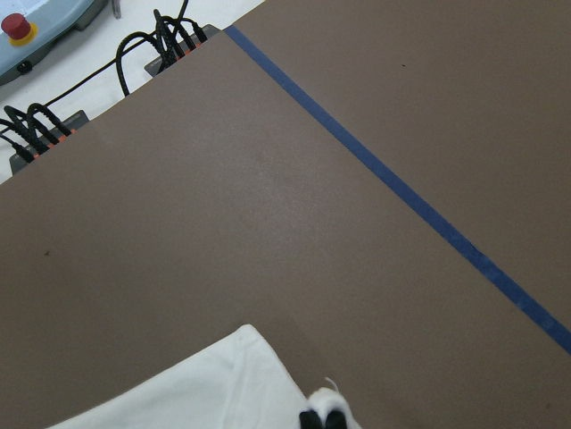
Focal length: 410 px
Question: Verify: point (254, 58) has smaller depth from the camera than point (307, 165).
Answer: No

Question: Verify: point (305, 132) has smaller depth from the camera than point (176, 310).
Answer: No

